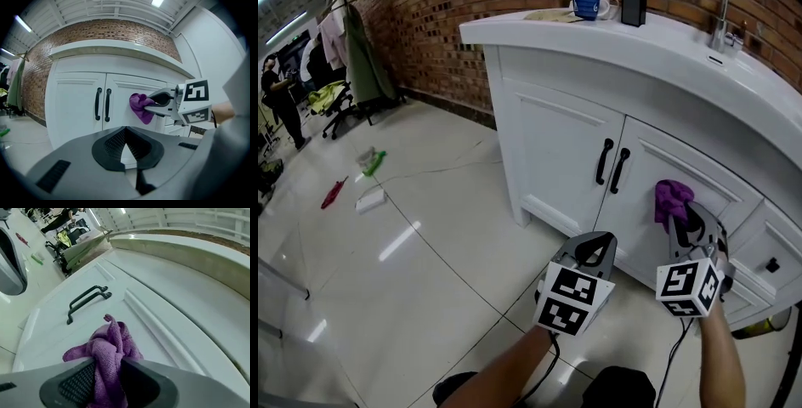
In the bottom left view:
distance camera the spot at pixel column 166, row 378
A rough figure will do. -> about 2 inches
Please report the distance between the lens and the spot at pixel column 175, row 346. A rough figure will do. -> about 4 inches
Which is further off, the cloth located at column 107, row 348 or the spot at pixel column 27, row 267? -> the spot at pixel column 27, row 267
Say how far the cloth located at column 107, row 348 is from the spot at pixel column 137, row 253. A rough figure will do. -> about 12 inches
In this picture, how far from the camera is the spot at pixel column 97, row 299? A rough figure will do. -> about 8 inches
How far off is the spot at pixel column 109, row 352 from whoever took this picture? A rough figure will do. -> about 4 inches
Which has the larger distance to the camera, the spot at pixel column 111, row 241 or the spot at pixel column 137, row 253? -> the spot at pixel column 111, row 241
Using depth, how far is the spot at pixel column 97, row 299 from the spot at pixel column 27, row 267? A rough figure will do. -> about 49 inches
